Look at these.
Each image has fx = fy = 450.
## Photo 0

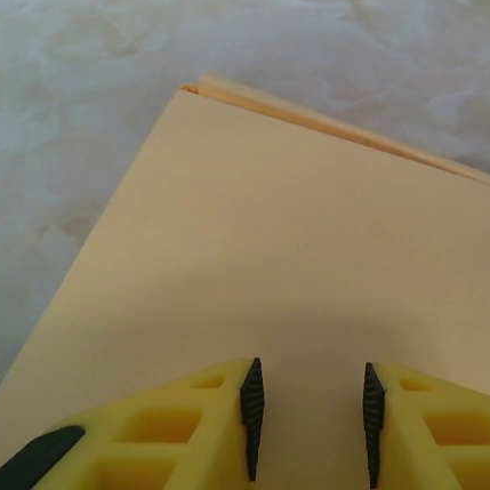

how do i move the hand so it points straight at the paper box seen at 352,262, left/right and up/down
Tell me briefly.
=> 0.009 m to the right and 0.015 m up.
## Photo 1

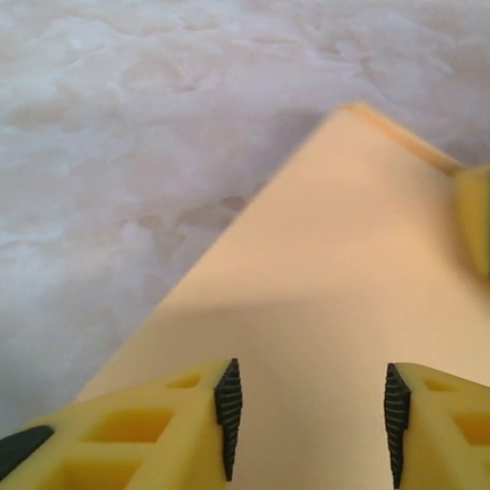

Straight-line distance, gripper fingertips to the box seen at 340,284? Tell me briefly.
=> Around 0.075 m to the box seen at 340,284.
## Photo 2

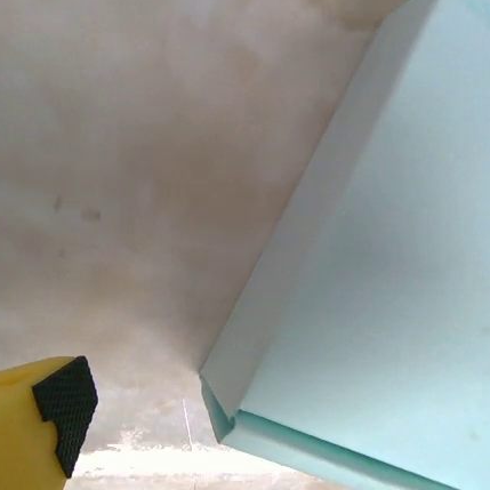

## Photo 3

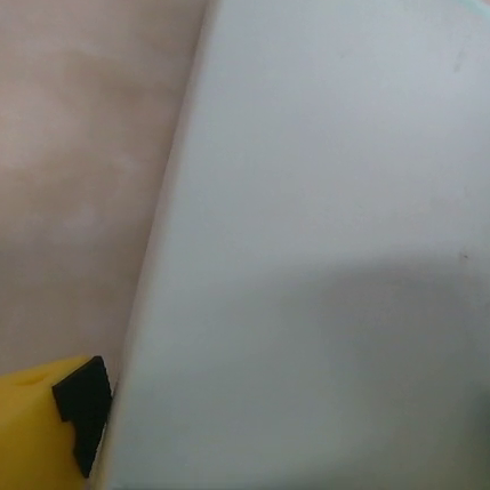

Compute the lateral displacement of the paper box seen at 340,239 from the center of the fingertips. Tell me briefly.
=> About 0.006 m to the right, I think.
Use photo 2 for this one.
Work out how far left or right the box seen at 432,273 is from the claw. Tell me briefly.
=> Should be 0.036 m to the right.
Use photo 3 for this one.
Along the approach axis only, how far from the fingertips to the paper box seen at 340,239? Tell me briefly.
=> 0.027 m more.
